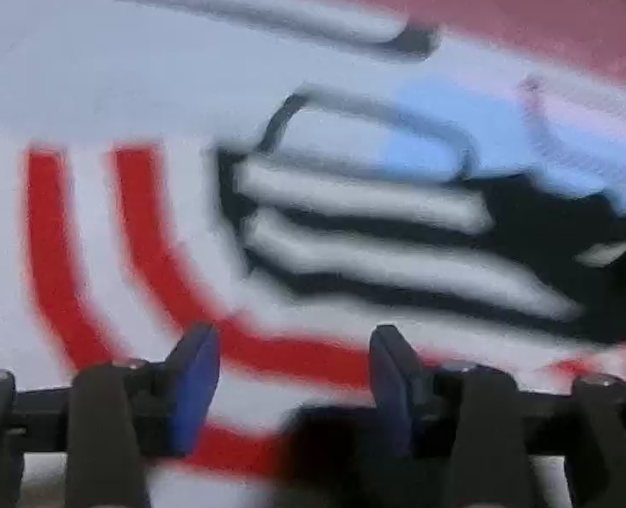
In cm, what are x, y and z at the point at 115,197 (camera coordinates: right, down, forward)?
(-7.8, -2.1, 24.3)

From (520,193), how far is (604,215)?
5.1cm

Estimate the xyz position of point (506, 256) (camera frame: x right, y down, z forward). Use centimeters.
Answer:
(8.6, 0.2, 27.5)

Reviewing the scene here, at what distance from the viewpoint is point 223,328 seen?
209 millimetres

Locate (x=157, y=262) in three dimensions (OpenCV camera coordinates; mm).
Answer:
(-55, 4, 223)

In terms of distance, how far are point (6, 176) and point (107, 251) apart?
5.1 cm

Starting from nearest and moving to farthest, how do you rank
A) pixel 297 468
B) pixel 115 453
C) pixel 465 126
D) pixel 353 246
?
pixel 115 453, pixel 297 468, pixel 353 246, pixel 465 126

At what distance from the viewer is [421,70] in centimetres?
41.7

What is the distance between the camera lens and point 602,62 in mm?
1237

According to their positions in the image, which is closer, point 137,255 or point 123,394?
point 123,394

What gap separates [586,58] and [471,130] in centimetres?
104.6

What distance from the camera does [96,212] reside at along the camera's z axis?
234 mm

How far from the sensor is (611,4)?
5.441 feet

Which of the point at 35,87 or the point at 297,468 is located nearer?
the point at 297,468

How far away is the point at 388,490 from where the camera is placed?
0.170 metres

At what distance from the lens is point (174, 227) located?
0.786ft

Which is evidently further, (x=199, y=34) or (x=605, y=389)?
(x=199, y=34)

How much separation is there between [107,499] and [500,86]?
416 mm

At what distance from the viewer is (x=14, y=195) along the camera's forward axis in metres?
0.219

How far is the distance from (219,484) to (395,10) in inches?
47.06

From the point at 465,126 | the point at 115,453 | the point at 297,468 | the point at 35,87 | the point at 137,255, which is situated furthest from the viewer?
the point at 465,126

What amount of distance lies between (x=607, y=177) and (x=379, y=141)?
0.494ft

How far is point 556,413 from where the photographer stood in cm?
9.4
